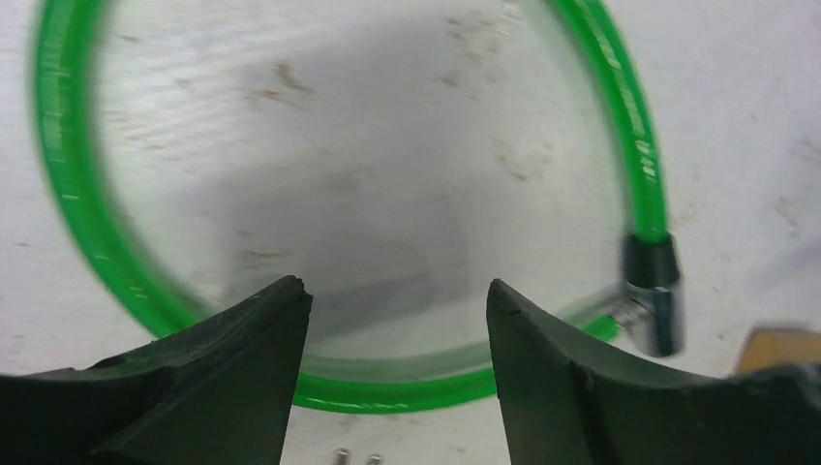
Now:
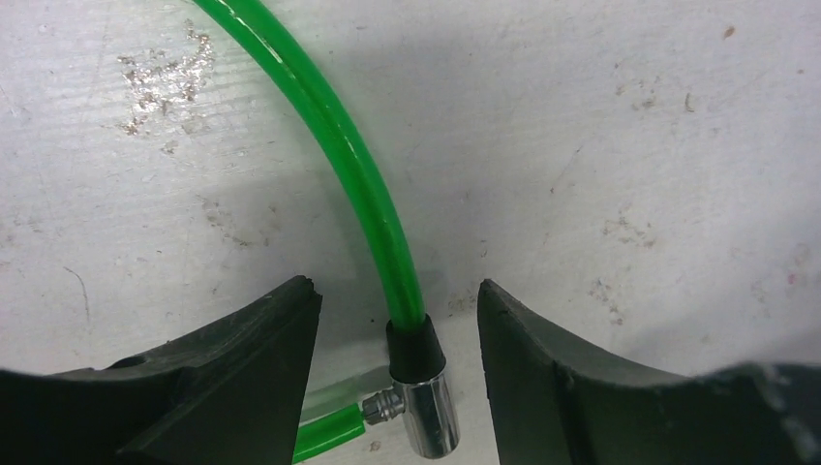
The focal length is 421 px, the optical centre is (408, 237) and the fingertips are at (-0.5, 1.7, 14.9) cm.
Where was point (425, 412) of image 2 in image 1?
[662, 316]
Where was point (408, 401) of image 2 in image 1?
[648, 308]
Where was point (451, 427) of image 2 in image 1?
[681, 330]
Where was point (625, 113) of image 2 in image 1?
out of view
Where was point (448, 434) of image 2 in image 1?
[678, 336]
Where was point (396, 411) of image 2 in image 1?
[640, 315]
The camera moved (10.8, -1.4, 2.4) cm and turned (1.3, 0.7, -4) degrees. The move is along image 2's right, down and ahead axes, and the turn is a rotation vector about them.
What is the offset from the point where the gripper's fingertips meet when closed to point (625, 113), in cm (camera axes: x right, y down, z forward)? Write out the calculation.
Same point in image 1: out of view, so can't triangulate
Estimated depth ≈ 16.1 cm
Right of the camera = (x - centre x) * depth / focal length = (625 - 408) * 16.1 / 421 = 8.3 cm
Down from the camera = (y - centre y) * depth / focal length = (113 - 237) * 16.1 / 421 = -4.7 cm
Offset = (right, down, depth) - fingertips = (8.3, -4.7, 16.1) - (-0.5, 1.7, 14.9) = (8.8, -6.4, 1.2) cm
If I closed now, would that point be between the fingertips? no
